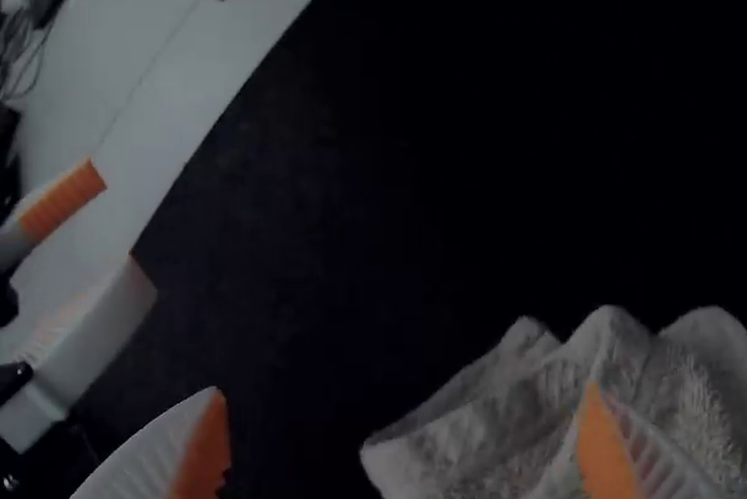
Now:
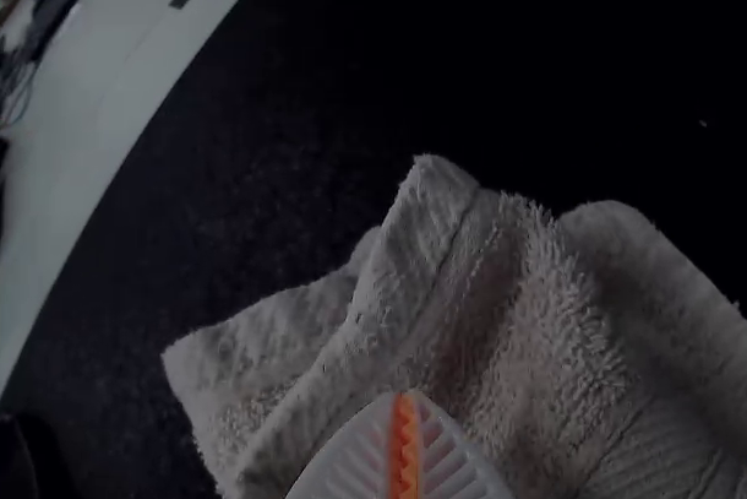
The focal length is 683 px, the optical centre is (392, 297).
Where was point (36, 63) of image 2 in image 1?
[46, 28]
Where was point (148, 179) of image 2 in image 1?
[215, 196]
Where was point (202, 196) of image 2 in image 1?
[286, 229]
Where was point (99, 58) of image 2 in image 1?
[125, 39]
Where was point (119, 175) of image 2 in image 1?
[176, 185]
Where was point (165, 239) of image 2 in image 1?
[245, 267]
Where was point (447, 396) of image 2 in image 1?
hidden
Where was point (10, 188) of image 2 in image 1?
[26, 165]
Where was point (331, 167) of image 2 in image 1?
[435, 226]
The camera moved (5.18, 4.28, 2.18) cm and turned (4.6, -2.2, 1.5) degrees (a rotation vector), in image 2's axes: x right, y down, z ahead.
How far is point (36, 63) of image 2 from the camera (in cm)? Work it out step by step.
Match in image 1: (46, 28)
Lens distortion: too large to triangulate
Depth ≈ 96.0 cm
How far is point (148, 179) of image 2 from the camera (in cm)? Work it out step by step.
Match in image 1: (215, 196)
Lens distortion: too large to triangulate
Depth ≈ 36.5 cm
